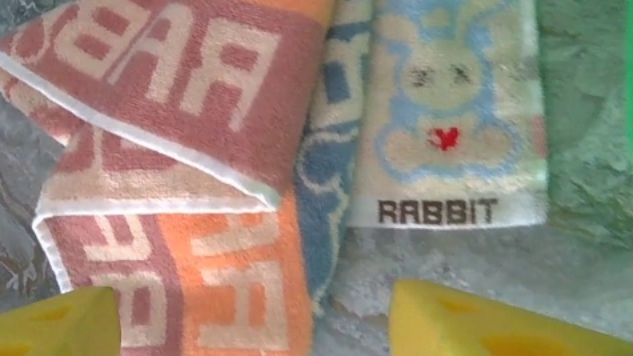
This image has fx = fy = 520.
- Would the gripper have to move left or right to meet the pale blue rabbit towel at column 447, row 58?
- Right.
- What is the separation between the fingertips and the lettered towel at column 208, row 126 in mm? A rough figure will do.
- 115 millimetres.
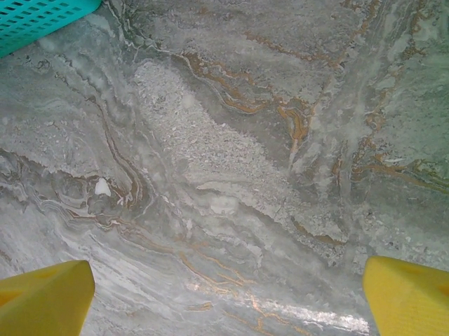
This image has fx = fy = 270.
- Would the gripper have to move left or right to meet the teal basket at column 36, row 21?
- Left.
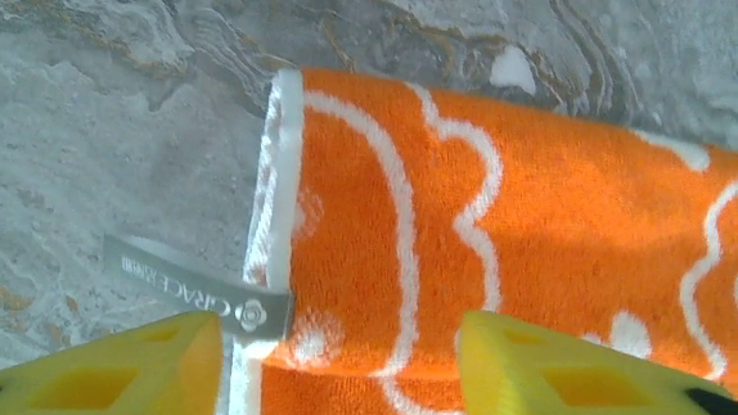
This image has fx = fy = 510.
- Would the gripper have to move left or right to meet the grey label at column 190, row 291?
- Left.
